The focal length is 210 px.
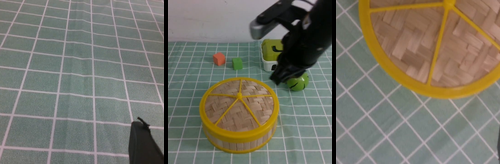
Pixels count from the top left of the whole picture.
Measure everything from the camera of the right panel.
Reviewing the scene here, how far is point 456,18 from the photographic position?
0.274m

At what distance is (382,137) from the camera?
1.060 ft

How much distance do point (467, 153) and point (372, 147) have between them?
0.152 m

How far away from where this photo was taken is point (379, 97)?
1.064 ft

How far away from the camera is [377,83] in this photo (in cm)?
32.4

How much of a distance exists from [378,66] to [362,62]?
0.078ft

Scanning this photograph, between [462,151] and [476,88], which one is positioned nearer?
[476,88]

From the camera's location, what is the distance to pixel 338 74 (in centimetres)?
32.0

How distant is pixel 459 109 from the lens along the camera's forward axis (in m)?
0.337

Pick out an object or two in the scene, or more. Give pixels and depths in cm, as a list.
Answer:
- lid [443, 43]: 27.5 cm

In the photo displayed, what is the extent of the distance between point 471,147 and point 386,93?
0.166 meters

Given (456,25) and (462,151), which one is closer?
(456,25)

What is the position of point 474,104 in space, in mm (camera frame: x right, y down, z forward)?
(95, 37, 340)

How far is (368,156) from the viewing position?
321 millimetres

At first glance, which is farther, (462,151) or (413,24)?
(462,151)

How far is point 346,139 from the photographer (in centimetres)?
31.9

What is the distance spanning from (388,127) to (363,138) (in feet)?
0.131

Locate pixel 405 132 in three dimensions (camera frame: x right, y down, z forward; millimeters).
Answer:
(-19, 80, 327)
